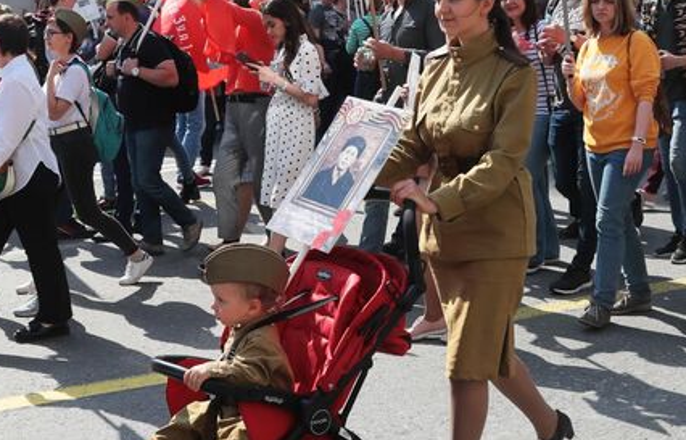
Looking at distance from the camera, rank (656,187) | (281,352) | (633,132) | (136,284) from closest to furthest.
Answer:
1. (281,352)
2. (633,132)
3. (136,284)
4. (656,187)

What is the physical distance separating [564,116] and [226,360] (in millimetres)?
5040

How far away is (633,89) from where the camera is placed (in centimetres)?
745

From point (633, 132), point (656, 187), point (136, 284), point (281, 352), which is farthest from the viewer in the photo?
point (656, 187)

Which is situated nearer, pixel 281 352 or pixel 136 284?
pixel 281 352

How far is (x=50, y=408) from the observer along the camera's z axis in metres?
6.45

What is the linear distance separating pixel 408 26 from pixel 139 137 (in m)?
2.31

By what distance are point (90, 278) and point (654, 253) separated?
3800mm

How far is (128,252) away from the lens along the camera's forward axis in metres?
9.11

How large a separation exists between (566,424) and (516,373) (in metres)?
0.44

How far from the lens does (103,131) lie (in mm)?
10139

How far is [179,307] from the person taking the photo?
8.53 metres

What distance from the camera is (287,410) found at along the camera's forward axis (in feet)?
13.2

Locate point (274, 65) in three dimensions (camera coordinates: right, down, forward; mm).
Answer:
(-423, -961, 8939)

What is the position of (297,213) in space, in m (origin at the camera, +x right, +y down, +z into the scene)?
(-0.14, -0.02, 4.37)

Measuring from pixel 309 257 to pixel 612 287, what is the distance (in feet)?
11.5

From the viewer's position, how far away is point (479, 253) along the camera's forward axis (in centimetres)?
456

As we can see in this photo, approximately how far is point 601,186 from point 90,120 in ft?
11.2

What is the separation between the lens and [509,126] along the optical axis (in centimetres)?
448

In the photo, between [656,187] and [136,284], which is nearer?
[136,284]

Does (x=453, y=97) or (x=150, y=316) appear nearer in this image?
(x=453, y=97)

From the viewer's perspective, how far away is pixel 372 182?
4.40m

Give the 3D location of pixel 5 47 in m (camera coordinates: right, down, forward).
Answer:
(-1.73, -0.88, 7.48)
